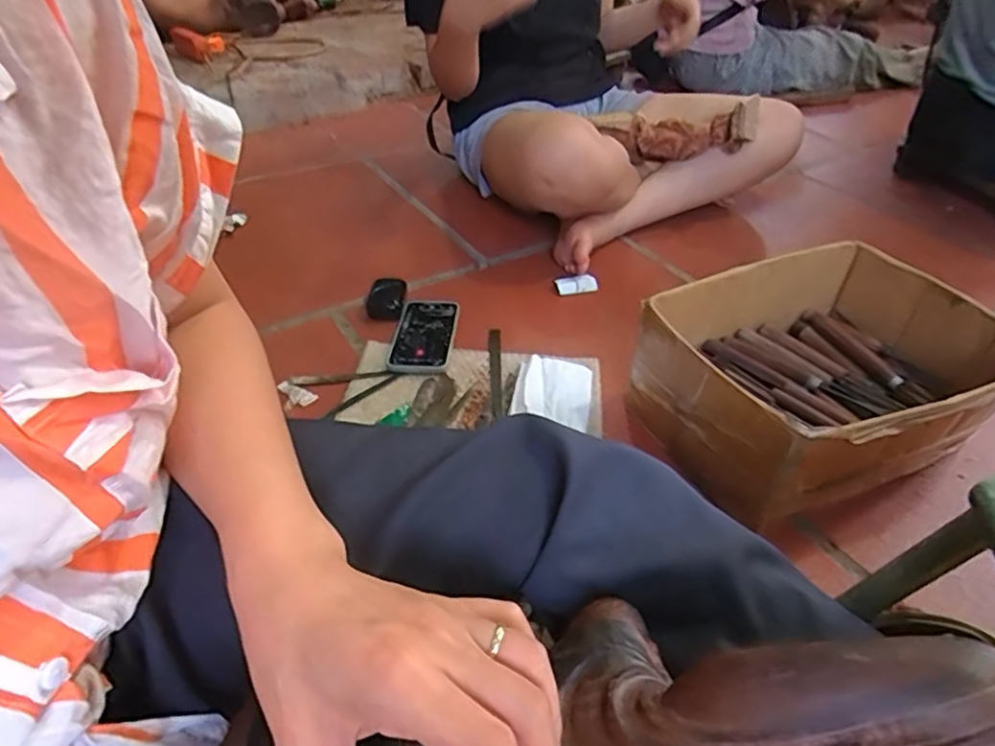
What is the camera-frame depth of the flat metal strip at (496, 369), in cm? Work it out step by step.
Edges: (493, 329), (497, 419)
Actual size across the line of sight ≈ 11.8 cm
Size in the image = sqrt((497 - 493)^2 + (419 - 329)^2) = 90 px
Focal length ≈ 620 px
Distance = focal length * actual size / size in the image = 620 * 11.8 / 90 = 81.3 cm
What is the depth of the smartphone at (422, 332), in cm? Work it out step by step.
Edges: (387, 368), (458, 304)
Actual size across the line of sight ≈ 13.0 cm
Size in the image = sqrt((458 - 387)^2 + (368 - 304)^2) = 96 px
Distance = focal length * actual size / size in the image = 620 * 13.0 / 96 = 84.0 cm
